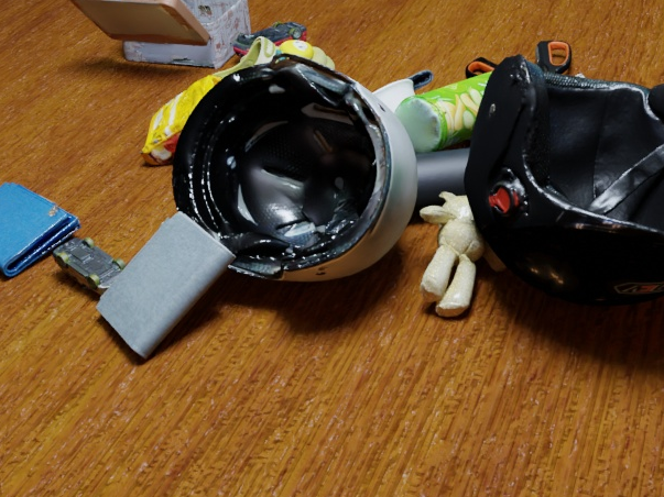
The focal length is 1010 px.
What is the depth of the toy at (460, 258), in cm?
100.8
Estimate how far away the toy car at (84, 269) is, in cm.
106.3
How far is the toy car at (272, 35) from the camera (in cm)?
151.9
